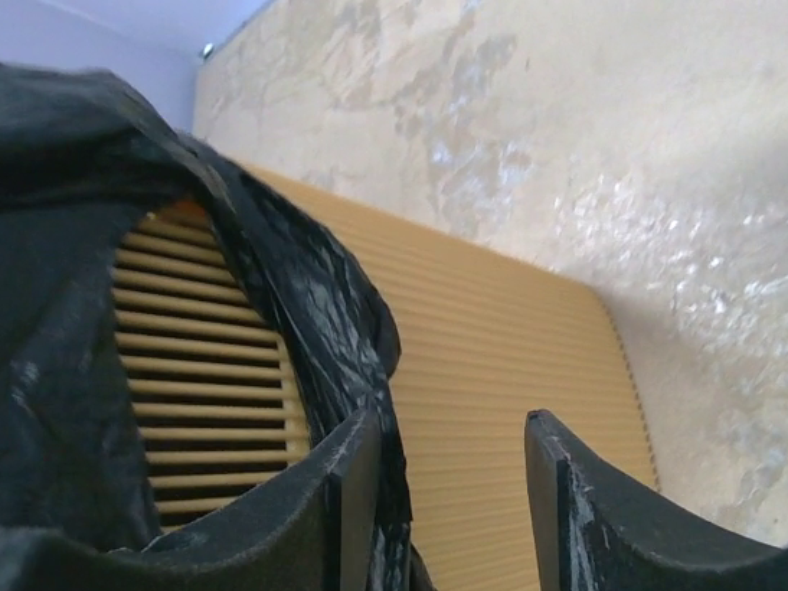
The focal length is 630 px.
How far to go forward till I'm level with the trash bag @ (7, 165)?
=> Estimated 3.9 centimeters.
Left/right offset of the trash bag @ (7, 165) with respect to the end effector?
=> Estimate: 9.5 centimeters left.
